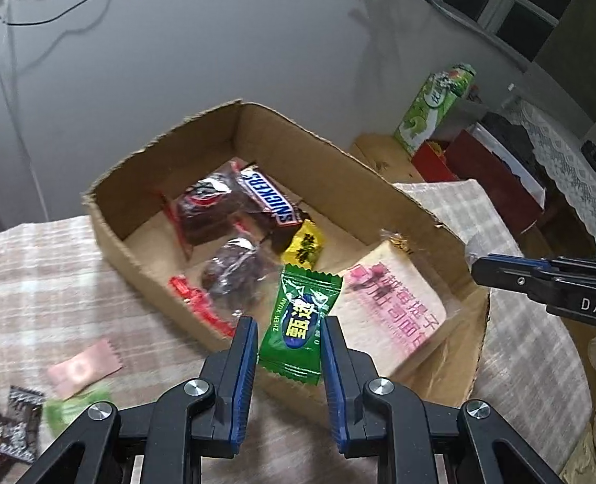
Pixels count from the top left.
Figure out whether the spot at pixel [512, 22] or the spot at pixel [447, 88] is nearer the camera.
The spot at pixel [447, 88].
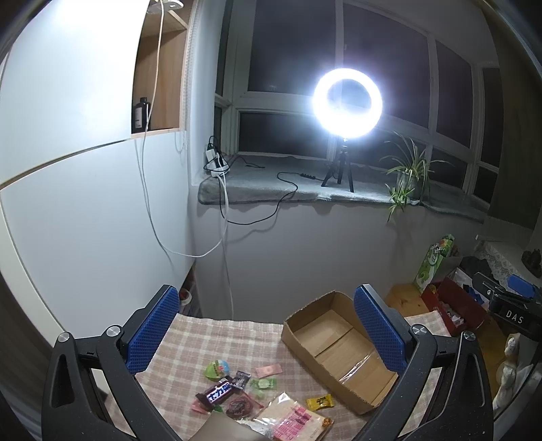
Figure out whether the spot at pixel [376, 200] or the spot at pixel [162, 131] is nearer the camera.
The spot at pixel [162, 131].
